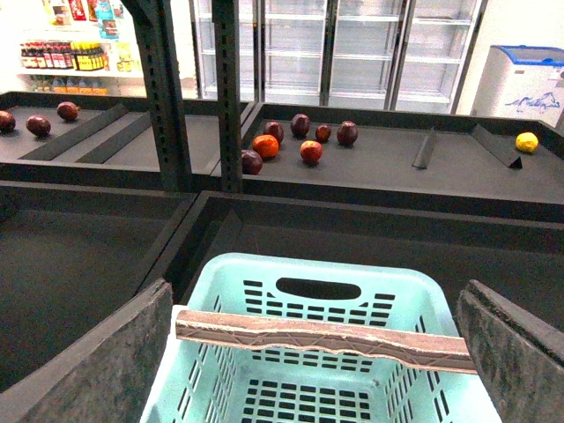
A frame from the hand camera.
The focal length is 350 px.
**Compute the depth of the surface at 189,385 in camera coordinates.**
about 35.4 cm

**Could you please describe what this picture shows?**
A pale mint basket with a pinkish-brown bar across it sits in front of dark shelving holding a few round, fruit-like items, with shelves of colourful bottles and a white box with a blue top in the background.

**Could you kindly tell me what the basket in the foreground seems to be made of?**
It seems to be made of plastic.

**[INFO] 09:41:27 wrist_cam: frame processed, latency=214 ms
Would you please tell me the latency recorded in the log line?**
The recorded latency is 214 ms.

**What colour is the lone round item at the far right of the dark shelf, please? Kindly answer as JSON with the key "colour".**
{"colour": "yellow"}

